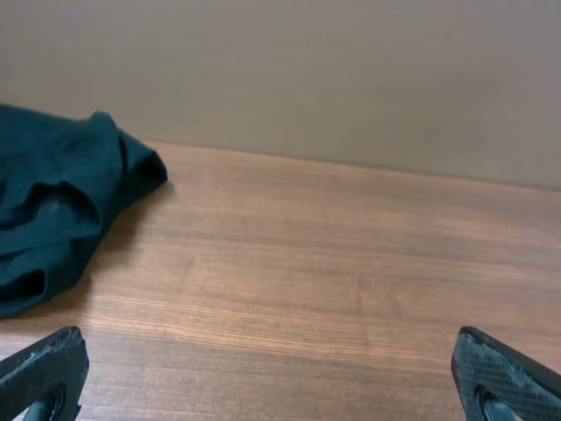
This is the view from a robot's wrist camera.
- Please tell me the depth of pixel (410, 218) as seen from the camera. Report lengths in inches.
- 20in
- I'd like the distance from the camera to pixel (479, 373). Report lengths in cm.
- 8cm
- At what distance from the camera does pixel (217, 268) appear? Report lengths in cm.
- 37cm
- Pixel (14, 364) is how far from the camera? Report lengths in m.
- 0.07m
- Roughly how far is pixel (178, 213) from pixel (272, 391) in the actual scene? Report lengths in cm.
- 24cm
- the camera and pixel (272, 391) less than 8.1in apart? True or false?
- false
